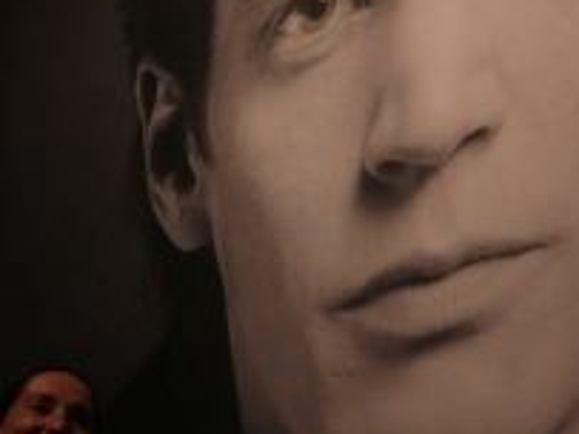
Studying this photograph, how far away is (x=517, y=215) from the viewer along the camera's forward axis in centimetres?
270

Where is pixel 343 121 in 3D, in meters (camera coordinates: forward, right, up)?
(2.99, 0.08, 0.15)

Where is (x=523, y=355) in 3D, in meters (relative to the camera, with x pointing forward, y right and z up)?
(2.68, 0.32, -0.19)

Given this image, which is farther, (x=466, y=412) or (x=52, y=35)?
(x=52, y=35)

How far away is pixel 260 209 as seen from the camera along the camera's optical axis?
312 centimetres

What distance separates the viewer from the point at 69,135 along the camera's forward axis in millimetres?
3536

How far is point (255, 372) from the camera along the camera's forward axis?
10.1 feet

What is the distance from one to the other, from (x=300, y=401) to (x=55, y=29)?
100cm

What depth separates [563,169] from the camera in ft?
8.71

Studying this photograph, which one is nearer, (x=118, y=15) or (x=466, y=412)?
(x=466, y=412)

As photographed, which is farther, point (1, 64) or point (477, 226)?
point (1, 64)

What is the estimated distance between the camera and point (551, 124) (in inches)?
105

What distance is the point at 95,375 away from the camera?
10.9ft

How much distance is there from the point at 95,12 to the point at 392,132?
86 centimetres

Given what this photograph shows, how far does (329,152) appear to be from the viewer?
9.85 feet

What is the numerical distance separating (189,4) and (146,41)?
122 mm

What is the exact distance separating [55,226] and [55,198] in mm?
57

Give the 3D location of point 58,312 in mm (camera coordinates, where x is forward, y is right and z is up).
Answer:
(3418, -405, -167)

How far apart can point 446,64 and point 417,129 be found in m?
0.10

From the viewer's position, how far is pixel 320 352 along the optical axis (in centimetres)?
297

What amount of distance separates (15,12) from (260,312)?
37.6 inches
